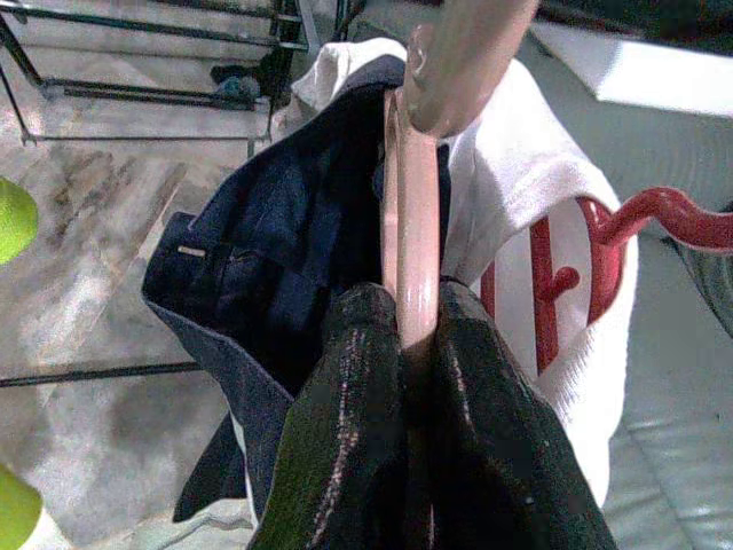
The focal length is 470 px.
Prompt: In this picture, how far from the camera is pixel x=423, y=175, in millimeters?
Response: Around 81 millimeters.

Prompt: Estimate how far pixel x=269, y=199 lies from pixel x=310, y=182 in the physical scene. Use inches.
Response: Around 0.6 inches.

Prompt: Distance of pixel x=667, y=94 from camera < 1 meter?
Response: Yep.

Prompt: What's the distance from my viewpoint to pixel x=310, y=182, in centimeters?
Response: Around 16.6 centimeters.

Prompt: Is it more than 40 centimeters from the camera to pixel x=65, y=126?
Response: Yep.

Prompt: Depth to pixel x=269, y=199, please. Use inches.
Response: Around 6.6 inches.

